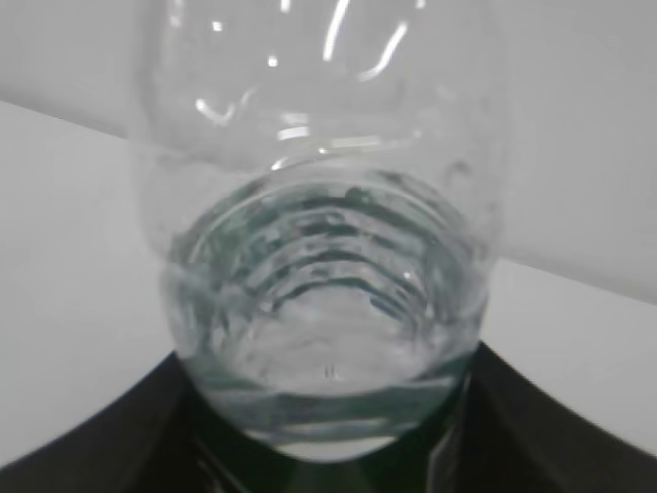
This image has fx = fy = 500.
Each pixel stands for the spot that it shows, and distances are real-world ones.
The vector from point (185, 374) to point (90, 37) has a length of 0.46 m.
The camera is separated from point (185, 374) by 0.09 m.
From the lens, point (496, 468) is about 0.08 m away.
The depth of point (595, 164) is 0.35 m.
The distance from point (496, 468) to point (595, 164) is 0.33 m.
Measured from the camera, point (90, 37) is 0.46 m away.
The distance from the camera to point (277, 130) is 0.35 m.
